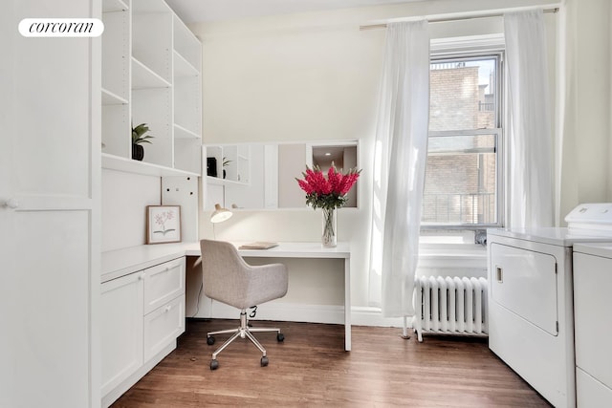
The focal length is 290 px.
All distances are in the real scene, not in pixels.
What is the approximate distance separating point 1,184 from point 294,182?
1.90 metres

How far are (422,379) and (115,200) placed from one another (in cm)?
235

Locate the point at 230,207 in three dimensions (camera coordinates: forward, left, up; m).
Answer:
(2.72, 0.69, -0.04)

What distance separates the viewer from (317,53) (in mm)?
2574

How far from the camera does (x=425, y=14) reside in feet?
7.87

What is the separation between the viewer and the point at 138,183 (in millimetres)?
2348

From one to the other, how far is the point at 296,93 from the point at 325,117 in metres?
0.34

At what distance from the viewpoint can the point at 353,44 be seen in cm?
252

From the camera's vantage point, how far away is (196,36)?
2.72m

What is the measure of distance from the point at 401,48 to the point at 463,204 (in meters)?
1.38

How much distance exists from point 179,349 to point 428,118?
2521 millimetres

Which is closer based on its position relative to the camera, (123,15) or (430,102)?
(123,15)

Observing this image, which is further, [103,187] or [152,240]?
[152,240]

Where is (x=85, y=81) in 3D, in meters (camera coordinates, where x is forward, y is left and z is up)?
(1.17, 0.87, 0.49)

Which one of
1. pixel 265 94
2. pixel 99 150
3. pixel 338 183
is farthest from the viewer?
pixel 265 94

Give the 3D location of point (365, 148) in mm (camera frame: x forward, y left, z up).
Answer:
(2527, -513, 476)

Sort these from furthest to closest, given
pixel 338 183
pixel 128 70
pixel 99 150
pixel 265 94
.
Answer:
pixel 265 94 > pixel 338 183 > pixel 128 70 > pixel 99 150

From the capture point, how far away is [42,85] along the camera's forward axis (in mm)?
1003

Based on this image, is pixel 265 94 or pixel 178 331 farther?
pixel 265 94

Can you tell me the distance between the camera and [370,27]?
7.97ft

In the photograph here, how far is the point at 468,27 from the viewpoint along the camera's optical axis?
2.37 m

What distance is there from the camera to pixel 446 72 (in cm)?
251

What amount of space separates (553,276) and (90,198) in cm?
216
